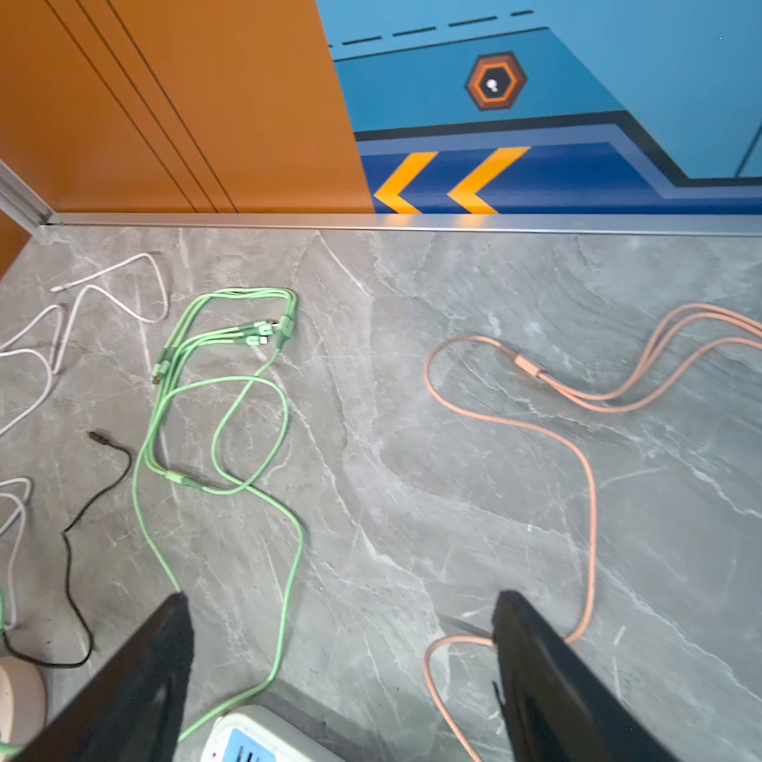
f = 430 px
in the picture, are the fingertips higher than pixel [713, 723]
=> Yes
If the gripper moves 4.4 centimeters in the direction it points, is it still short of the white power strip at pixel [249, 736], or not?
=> Yes
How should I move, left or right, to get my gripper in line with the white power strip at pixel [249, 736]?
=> Left
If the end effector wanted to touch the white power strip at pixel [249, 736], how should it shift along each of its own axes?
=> Left 5.9 centimeters; down 21.8 centimeters; forward 7.9 centimeters
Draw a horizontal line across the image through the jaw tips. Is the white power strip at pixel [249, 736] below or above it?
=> Below
